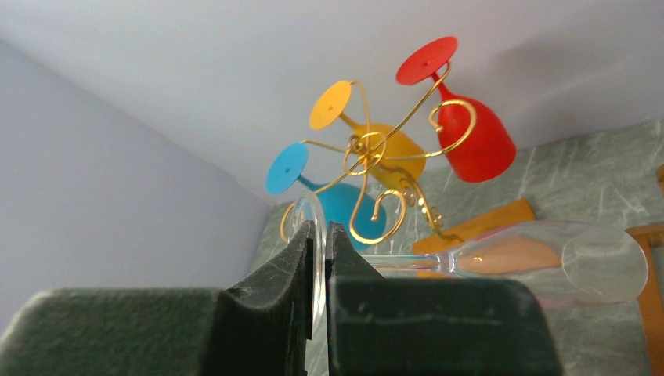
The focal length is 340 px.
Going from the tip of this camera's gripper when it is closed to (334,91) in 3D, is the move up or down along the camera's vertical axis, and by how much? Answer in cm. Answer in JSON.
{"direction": "up", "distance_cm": 14.3}

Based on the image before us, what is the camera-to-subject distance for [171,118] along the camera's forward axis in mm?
843

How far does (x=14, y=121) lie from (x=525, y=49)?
0.968 metres

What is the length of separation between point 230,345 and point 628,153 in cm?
63.4

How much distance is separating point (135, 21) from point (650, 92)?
0.818 metres

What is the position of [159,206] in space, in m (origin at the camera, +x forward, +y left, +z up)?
(0.881, 0.466, -0.052)

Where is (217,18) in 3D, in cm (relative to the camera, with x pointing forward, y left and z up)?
(55.2, 19.8, 27.5)

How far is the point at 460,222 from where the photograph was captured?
0.619m

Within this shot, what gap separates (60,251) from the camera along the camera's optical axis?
71.9cm

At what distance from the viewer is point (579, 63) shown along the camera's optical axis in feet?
1.494

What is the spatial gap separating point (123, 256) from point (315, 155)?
0.516 m

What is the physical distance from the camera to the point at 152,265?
84.3 cm

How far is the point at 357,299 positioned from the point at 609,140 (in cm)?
64.3

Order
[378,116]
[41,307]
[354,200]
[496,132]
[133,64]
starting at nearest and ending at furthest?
[41,307] → [496,132] → [354,200] → [378,116] → [133,64]

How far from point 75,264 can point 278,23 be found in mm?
672

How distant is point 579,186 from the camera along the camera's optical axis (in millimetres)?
512

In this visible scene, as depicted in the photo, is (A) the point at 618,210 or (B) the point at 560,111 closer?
(A) the point at 618,210

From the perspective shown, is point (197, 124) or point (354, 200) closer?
point (354, 200)

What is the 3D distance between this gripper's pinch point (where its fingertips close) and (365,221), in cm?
32.2

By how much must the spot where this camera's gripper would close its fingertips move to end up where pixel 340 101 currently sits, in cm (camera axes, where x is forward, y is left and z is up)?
(27.5, -0.8, 12.5)

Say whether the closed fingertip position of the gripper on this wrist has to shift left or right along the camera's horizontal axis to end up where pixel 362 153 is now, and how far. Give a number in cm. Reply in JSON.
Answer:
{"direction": "right", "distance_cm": 3.2}

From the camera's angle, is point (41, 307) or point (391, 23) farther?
point (391, 23)

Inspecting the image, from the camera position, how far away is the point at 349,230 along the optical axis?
0.452 meters

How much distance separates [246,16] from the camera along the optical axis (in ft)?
1.760

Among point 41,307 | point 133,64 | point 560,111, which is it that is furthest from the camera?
point 133,64

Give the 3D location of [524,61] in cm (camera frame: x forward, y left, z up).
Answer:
(47.5, -26.2, 17.6)

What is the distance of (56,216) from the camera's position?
28.53 inches
